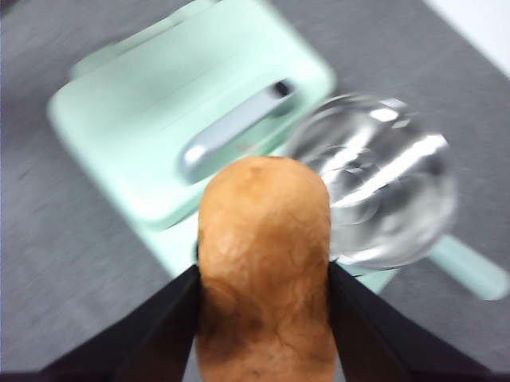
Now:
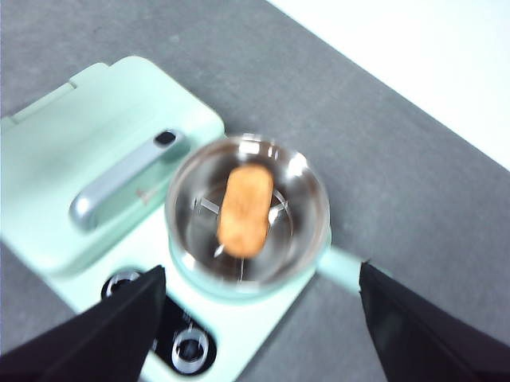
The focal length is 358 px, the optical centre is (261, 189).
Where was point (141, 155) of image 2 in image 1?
[256, 105]
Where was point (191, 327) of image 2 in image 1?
hidden
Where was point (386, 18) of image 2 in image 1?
out of view
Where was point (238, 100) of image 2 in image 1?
[332, 57]
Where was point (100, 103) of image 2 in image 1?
[205, 42]
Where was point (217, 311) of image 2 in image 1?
hidden
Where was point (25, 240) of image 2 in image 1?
[127, 181]
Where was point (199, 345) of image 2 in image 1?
hidden
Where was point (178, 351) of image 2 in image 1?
hidden
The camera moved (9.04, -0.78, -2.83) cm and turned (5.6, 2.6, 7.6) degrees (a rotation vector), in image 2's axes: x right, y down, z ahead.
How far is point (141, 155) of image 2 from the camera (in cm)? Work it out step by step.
Match in image 1: (256, 105)
Lens distortion: small
Without the rotation = (256, 105) rotated by (-5.6, -2.6, -7.6) degrees = (231, 143)
Parallax in x = 231 − 141 = 90 px
Pixels from centre = 231 − 261 = -30 px
Depth = (focal length × move right − pixels from centre × move ahead) ÷ parallax = (358 × 9.04 − (-30) × (-2.83)) ÷ 90 = (3236.32 − 84.9) ÷ 90 = 3151.42 ÷ 90 = 35.0 cm
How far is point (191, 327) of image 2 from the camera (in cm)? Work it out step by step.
Match in image 1: hidden, so can't triangulate
Depth by eye ≈ 35.5 cm
